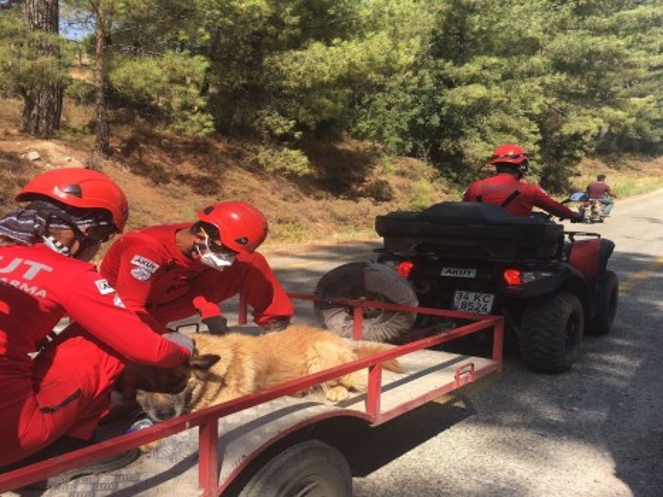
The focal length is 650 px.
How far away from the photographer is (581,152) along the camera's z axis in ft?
119

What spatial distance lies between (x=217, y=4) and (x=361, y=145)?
11009mm

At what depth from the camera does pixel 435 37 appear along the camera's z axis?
89.4 feet

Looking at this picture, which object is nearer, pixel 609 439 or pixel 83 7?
pixel 609 439

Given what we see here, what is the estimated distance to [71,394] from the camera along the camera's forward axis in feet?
8.22

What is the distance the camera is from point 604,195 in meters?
21.4

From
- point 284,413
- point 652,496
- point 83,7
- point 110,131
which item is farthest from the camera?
point 110,131

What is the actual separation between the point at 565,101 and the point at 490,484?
36.9m

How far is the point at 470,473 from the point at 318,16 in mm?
17647

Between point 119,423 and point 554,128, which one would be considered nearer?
point 119,423

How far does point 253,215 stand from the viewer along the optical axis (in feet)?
12.2

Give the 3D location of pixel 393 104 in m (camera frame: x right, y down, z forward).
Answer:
(2.66, -6.12, 27.69)

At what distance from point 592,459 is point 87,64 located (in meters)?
15.3

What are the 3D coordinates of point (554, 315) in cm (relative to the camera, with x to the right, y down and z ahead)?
(188, 57, 540)

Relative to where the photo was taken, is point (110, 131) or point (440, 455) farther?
point (110, 131)

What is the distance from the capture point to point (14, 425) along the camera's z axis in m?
2.33

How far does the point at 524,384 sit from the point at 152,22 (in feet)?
41.6

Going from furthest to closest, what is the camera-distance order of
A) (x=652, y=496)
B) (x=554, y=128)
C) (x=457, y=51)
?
(x=554, y=128)
(x=457, y=51)
(x=652, y=496)

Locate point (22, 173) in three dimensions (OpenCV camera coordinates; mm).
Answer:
(-6582, -1591, 14479)

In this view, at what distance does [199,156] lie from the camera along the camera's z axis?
20.1 m

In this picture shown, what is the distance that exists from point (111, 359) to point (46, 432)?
1.26 ft

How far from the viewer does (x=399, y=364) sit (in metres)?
4.45

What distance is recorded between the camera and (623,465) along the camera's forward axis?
399 cm
